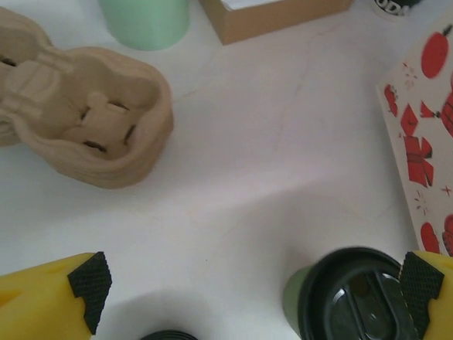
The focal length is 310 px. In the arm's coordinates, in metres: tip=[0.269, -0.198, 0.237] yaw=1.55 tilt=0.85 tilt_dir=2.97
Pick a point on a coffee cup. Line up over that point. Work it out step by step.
Coffee cup: pixel (352, 297)
Spot straight below the gripper: (214, 276)
Error right in the picture: about 0.080 m
Error up in the picture: about -0.015 m
Picture right, in the arm's axes = (cos(yaw), sin(yaw)) = (cos(1.55), sin(1.55)) = (0.021, 1.000)
Picture up, in the arm's axes = (-sin(yaw), cos(yaw)) = (-1.000, 0.021)
Move = error right * picture right + error up * picture up = 0.080 * (0.021, 1.000) + (-0.015) * (-1.000, 0.021) = (0.017, 0.080) m
Target = tip + move = (0.269, -0.198) + (0.017, 0.080) = (0.286, -0.118) m
Length of the move = sqrt(0.017^2 + 0.080^2) = 0.082 m
Lined up before the move (within 0.02 m)? 0.082 >= 0.02, so no
